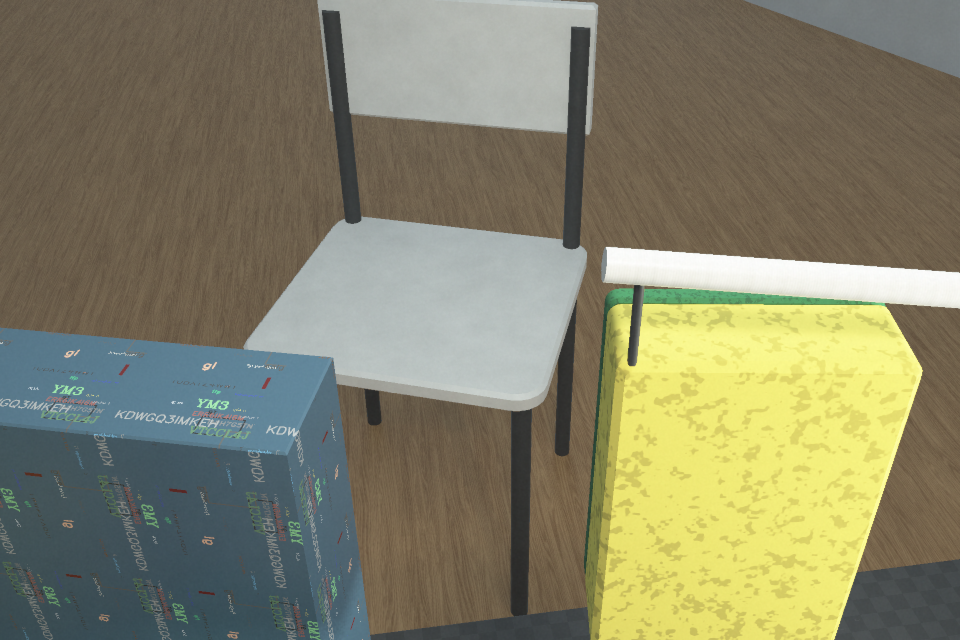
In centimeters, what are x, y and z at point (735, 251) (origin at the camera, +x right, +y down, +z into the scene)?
(64.8, -17.4, 241.4)

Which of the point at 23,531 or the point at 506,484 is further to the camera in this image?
the point at 506,484

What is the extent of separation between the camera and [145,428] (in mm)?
316

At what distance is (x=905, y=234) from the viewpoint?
2.469 m

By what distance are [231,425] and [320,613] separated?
89 mm

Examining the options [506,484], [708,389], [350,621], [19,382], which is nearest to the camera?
[708,389]

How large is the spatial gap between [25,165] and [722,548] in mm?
3050

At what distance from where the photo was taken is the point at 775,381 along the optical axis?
0.723 feet

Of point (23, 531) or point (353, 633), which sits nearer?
point (23, 531)

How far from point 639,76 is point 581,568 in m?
2.250

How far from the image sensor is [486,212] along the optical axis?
2.602 m

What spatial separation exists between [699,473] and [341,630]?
0.208 metres

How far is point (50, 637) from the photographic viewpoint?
0.390 metres

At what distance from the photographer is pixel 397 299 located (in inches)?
56.66

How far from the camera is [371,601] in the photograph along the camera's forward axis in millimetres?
1547

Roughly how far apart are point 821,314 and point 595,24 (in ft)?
3.912

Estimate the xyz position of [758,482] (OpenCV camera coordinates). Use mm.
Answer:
(70, 41, 239)

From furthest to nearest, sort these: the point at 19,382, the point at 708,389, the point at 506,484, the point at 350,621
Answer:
the point at 506,484 → the point at 350,621 → the point at 19,382 → the point at 708,389

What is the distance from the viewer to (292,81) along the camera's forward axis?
3.414 meters

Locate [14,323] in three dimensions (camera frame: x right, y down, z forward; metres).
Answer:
(-1.079, 0.008, 2.207)

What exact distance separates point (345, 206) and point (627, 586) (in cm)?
140.4

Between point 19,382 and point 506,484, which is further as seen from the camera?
point 506,484

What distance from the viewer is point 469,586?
1.568 metres
